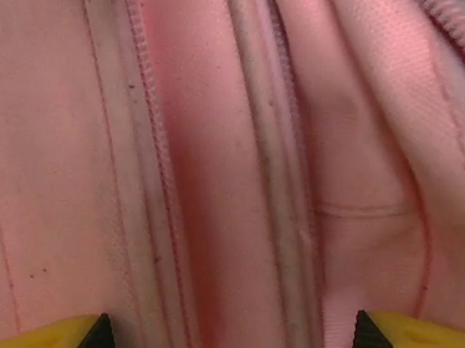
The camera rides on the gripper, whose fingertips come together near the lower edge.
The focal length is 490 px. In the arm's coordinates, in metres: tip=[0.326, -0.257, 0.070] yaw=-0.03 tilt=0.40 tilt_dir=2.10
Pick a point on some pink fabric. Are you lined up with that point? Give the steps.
Pink fabric: at (197, 108)
Where the gripper would land: (235, 330)
Offset right in the image ≈ -0.007 m
Offset up in the image ≈ 0.044 m
Image right, in the arm's axes = (cos(yaw), sin(yaw)) = (cos(-0.03), sin(-0.03)) = (1.000, -0.030)
Image up, in the arm's axes = (-sin(yaw), cos(yaw)) = (0.030, 1.000)
Move = offset right × image right + offset up × image up = -0.007 × (1.000, -0.030) + 0.044 × (0.030, 1.000) = (-0.006, 0.044) m
New position = tip + move = (0.326, -0.257) + (-0.006, 0.044) = (0.320, -0.213) m
Length of the move = √((-0.006)² + 0.044²) = 0.044 m
Lined up (within 0.02 m)? 0.044 ≥ 0.02, so no
